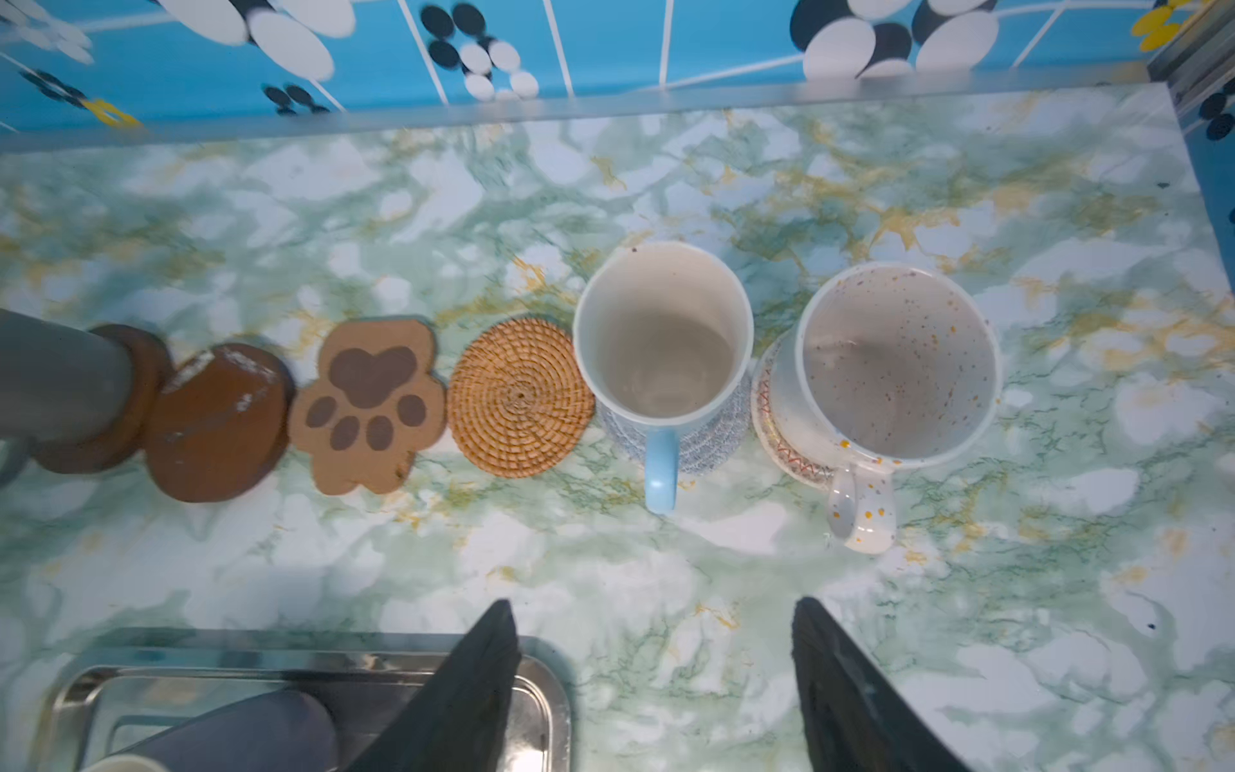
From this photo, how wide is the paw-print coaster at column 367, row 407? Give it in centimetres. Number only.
11.7

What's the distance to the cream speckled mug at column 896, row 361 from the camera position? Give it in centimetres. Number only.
26.5

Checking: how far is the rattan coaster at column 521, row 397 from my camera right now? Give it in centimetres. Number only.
30.4

